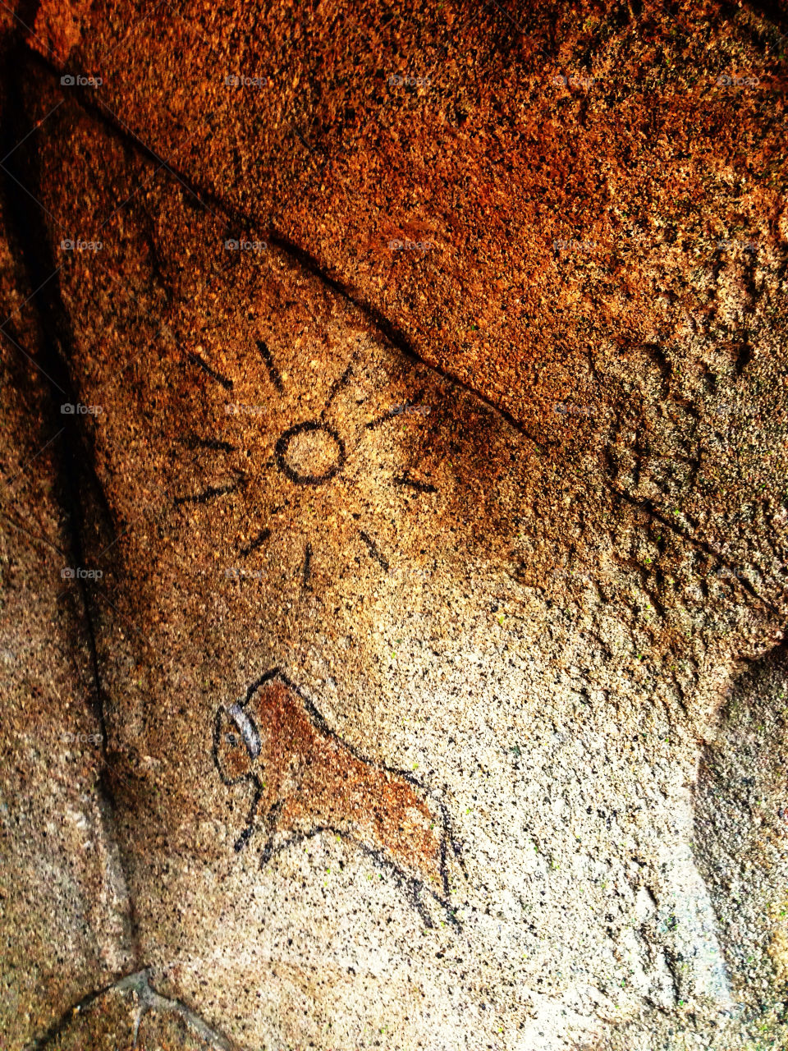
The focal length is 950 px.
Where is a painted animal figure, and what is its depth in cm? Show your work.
Pixel: (329, 791)
Edge pixels: (217, 710), (464, 870)
Span in the image = sqrt((464 - 217)^2 + (870 - 710)^2) = 294 px
Real span ≈ 30.0 cm
Depth = focal length * real span / span in the image = 950 * 30.0 / 294 = 96.9 cm
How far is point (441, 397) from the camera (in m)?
0.875
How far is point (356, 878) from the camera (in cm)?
98.4
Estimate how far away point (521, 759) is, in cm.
91.8
